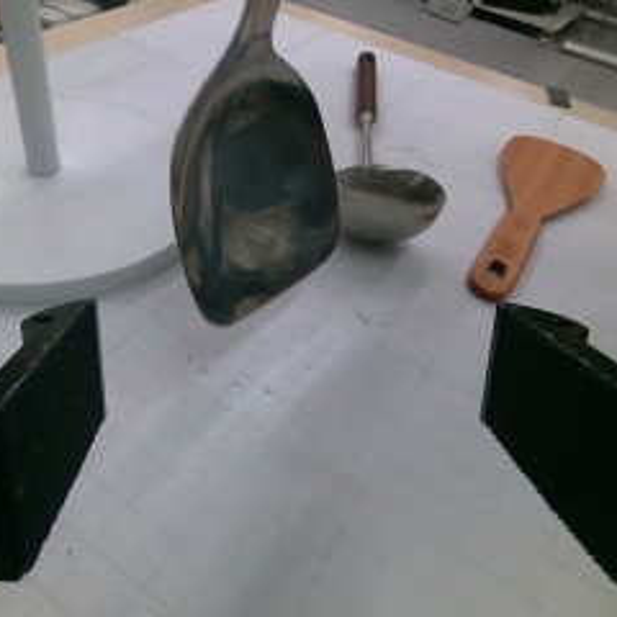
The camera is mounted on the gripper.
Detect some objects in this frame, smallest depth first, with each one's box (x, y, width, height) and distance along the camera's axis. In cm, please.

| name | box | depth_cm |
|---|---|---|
| metal ladle | [172, 0, 167, 324] | 19.8 |
| metal ladle | [337, 51, 108, 193] | 30.1 |
| wooden spatula | [468, 136, 139, 165] | 41.2 |

